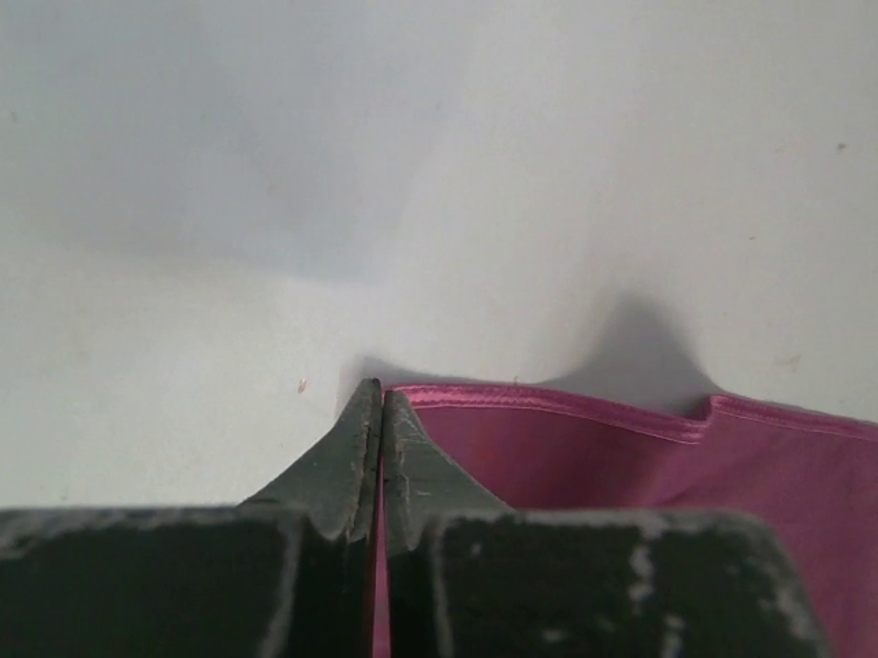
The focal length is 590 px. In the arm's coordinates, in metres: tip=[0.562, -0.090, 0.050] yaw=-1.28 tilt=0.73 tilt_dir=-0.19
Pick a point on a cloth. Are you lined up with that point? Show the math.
Cloth: pixel (853, 485)
Spot straight below the gripper: (346, 369)
Error right in the picture ≈ 0.273 m
Error up in the picture ≈ -0.097 m
Picture right, in the arm's axes = (cos(yaw), sin(yaw)) = (cos(-1.28), sin(-1.28)) = (0.287, -0.958)
Picture up, in the arm's axes = (-sin(yaw), cos(yaw)) = (0.958, 0.287)
Move = error right × picture right + error up × picture up = 0.273 × (0.287, -0.958) + (-0.097) × (0.958, 0.287) = (-0.015, -0.289) m
Target = tip + move = (0.562, -0.090) + (-0.015, -0.289) = (0.547, -0.379) m
Distance to move = √((-0.015)² + (-0.289)²) = 0.289 m
Lined up (within 0.02 m)? 0.289 ≥ 0.02, so no
